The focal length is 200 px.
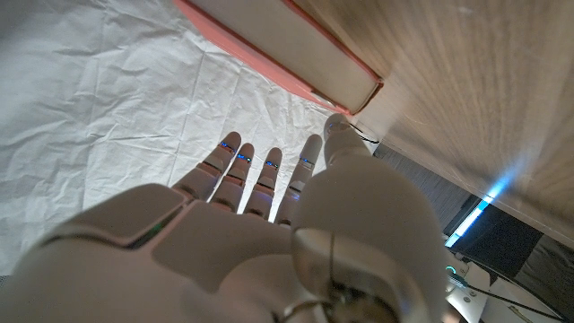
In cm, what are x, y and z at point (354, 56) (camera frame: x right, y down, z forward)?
(5.6, -8.0, 15.6)

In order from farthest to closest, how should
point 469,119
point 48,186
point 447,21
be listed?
point 48,186
point 469,119
point 447,21

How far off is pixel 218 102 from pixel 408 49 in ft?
1.972

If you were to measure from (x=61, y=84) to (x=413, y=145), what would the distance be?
0.784 metres

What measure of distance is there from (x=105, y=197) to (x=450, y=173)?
3.127 ft

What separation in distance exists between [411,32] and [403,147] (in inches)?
21.30

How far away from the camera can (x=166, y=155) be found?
2.045 feet

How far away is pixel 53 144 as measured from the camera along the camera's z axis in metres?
0.489

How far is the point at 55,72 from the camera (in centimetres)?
42.9

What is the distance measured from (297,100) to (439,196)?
1586mm

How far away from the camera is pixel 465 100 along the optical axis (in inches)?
4.92

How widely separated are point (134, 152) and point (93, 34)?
0.270 metres

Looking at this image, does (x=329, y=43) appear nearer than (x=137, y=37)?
Yes

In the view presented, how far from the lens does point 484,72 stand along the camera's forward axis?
91 millimetres

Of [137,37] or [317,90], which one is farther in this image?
[137,37]

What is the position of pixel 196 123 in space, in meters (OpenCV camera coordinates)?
(-0.271, -0.125, 0.624)

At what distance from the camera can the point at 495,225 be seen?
4.545ft

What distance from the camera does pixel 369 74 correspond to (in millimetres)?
166

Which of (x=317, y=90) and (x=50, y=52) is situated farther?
(x=50, y=52)

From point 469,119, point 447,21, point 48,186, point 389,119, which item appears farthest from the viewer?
point 48,186

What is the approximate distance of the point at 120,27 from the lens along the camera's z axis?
1.442ft

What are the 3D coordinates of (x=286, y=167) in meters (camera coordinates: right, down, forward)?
(0.015, 0.004, 0.901)

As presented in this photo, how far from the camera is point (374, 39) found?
0.119 meters
